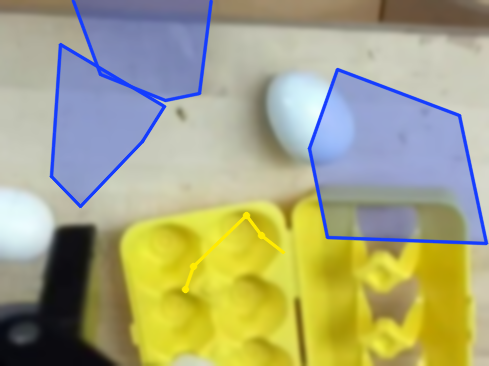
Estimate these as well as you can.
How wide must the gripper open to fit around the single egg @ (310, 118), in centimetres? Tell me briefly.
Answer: The breadth of the single egg @ (310, 118) is about 4.6 centimetres.
